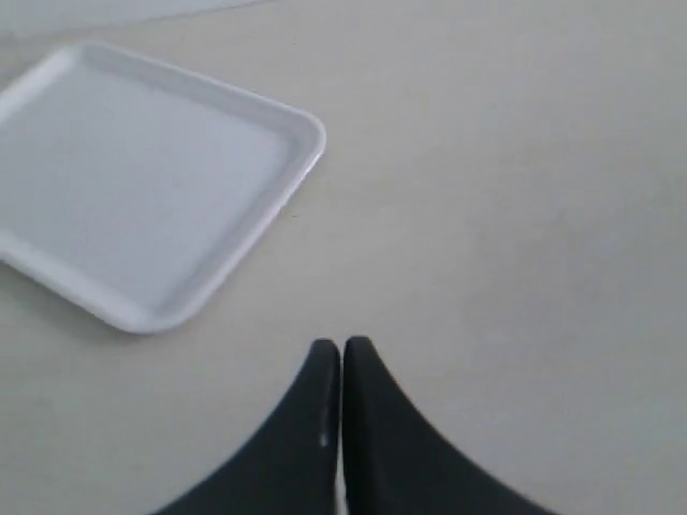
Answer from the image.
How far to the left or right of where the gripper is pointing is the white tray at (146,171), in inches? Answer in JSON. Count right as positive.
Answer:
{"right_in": -5}
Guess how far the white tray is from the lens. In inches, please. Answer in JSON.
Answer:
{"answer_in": 15}
